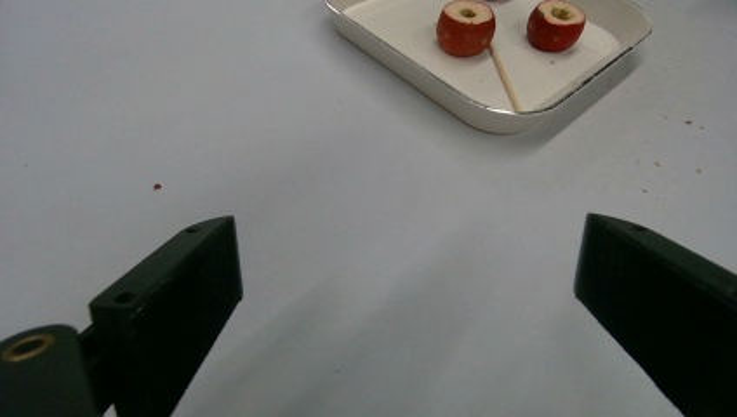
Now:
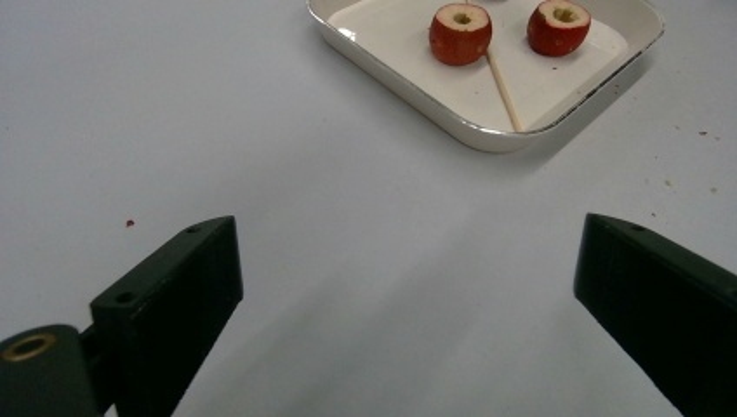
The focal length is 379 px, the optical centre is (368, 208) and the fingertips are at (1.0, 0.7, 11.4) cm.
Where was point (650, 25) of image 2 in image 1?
[639, 25]
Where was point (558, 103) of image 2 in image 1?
[556, 92]
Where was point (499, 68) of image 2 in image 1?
[501, 60]
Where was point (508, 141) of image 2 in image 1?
[512, 121]
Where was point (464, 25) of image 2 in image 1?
[470, 18]
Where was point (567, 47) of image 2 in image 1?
[564, 43]
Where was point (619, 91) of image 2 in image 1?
[612, 84]
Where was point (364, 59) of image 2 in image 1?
[377, 47]
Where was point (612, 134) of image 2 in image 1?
[606, 121]
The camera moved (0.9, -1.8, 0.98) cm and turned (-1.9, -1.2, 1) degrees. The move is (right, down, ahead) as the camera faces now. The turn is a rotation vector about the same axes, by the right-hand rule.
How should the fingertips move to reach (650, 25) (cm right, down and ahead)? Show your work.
In image 1: (639, 25)
Lens distortion: small
Without the rotation = (639, 25) rotated by (1.9, 1.2, -1) degrees = (653, 1)
Parallax in y = 1 - 25 = -24 px
Pixels from centre = 1 - 208 = -207 px
Depth = (focal length * move down - pixels from centre * move ahead) / parallax = (379 * (-1.8) - (-207) * 0.98) / (-24) = (-682.2 - (-202.86)) / (-24) = -479.34 / (-24) = 20.0 cm
Right of the camera ~ 15.1 cm
Down from the camera ~ -9.8 cm
Offset = (right, down, depth) - fingertips = (15.1, -9.8, 20.0) - (1.0, 0.7, 11.4) = (14.1, -10.5, 8.6) cm
Between the fingers? no
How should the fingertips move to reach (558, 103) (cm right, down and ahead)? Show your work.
In image 1: (556, 92)
Lens distortion: small
Without the rotation = (556, 92) rotated by (1.9, 1.2, -1) degrees = (566, 73)
Parallax in y = 73 - 103 = -30 px
Pixels from centre = 73 - 208 = -135 px
Depth = (focal length * move down - pixels from centre * move ahead) / parallax = (379 * (-1.8) - (-135) * 0.98) / (-30) = (-682.2 - (-132.3)) / (-30) = -549.9 / (-30) = 18.3 cm
Right of the camera = (x - centre x) * depth / focal length = (558 - 368) * 18.3 / 379 = 9.2 cm
Down from the camera = (y - centre y) * depth / focal length = (103 - 208) * 18.3 / 379 = -5.1 cm
Offset = (right, down, depth) - fingertips = (9.2, -5.1, 18.3) - (1.0, 0.7, 11.4) = (8.2, -5.8, 6.9) cm
Between the fingers? no
